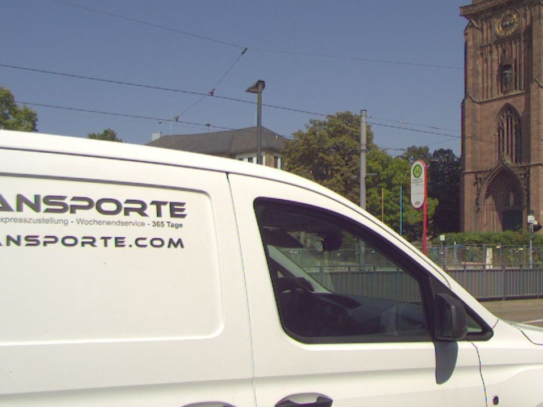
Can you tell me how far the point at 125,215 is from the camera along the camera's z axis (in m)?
1.80

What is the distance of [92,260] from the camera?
5.50 feet

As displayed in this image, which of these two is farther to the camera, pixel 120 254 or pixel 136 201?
pixel 136 201

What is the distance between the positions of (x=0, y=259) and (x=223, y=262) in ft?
2.14

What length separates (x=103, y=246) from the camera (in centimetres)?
172

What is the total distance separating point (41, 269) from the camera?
62.7 inches

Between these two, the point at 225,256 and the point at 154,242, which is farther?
the point at 225,256

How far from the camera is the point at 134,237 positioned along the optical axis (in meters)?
1.78

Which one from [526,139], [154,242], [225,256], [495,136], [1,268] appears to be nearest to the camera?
[1,268]

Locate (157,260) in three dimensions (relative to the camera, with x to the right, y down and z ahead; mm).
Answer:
(-351, 172, 1742)

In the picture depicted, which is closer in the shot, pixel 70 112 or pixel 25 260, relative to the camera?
pixel 25 260

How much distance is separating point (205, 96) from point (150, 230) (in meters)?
0.49

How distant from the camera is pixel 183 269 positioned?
6.19ft

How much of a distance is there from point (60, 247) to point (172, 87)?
67 cm

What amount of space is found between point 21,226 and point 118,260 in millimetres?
295

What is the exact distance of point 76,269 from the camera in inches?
64.6

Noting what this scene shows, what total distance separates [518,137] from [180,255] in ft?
243

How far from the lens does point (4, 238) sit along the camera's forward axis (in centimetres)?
160

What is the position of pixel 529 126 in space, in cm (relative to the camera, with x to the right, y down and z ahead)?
(3083, -884, 6571)

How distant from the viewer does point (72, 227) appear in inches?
66.6

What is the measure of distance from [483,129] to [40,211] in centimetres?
7663

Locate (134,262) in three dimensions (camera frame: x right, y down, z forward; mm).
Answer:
(-413, 173, 1713)

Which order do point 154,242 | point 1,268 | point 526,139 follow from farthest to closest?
point 526,139 → point 154,242 → point 1,268
